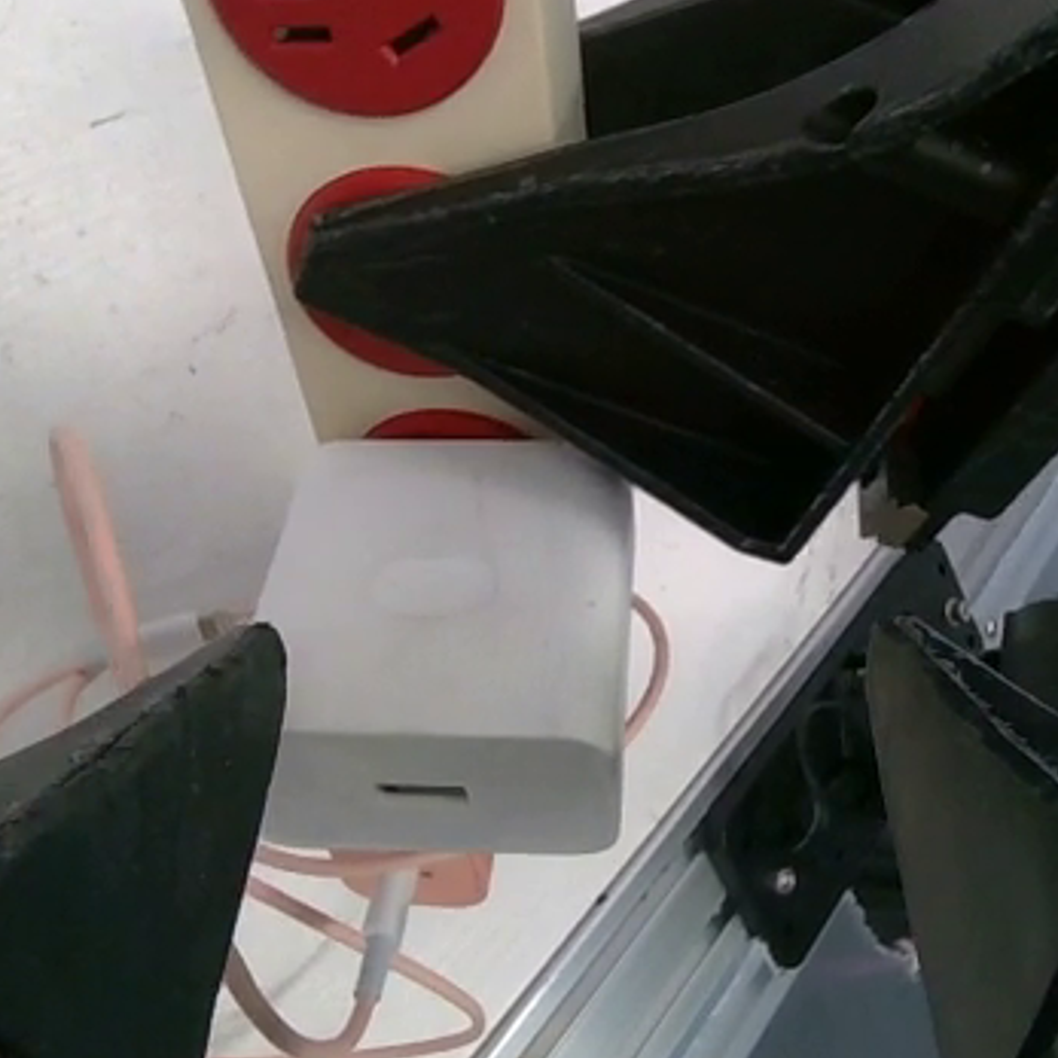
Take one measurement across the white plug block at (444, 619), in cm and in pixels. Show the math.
Physical size ≈ 6.0 cm
Opposite edges: (437, 848), (450, 443)
Size in pixels = √((450 − 437)² + (848 − 443)²) = 405 px
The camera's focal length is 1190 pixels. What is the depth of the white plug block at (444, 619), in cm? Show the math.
Distance = focal length × physical size / size in pixels = 1190 × 6.0 / 405 = 17.6 cm
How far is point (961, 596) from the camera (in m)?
0.551
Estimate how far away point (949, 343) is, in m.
0.143
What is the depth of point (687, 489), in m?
0.170
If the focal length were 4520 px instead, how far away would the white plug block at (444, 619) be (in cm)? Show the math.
Distance = focal length × physical size / size in pixels = 4520 × 6.0 / 405 = 67.0 cm
